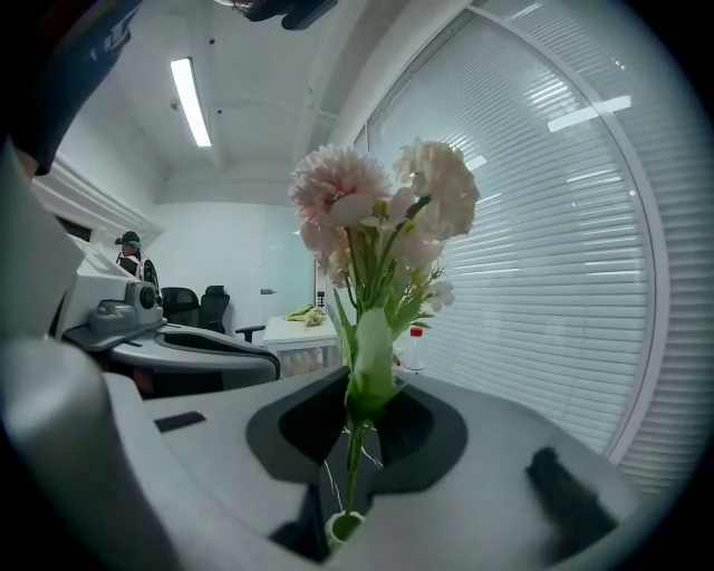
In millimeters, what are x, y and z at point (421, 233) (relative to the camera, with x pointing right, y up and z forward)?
(37, 31, 96)

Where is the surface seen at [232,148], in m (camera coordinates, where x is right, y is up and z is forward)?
(-2.256, 2.416, 2.050)

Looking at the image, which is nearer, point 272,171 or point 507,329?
point 507,329

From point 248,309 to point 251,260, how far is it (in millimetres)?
803

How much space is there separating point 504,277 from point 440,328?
28.7 centimetres

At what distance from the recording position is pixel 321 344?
105.0cm

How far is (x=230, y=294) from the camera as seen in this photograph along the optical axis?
7.579 ft

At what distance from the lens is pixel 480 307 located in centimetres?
43.7

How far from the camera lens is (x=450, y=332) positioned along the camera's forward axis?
1.743ft

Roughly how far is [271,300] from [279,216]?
4.826 ft

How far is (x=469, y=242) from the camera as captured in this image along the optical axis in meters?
0.470

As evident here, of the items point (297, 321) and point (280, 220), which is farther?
point (280, 220)

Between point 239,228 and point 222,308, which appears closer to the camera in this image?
point 222,308

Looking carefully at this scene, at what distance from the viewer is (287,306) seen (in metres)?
2.661

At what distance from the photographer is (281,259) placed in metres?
2.677

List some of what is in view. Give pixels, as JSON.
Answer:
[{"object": "ceiling strip light", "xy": [189, 100]}]

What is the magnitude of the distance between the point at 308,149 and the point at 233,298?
284.1 centimetres

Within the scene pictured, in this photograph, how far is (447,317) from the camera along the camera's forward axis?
21.45 inches
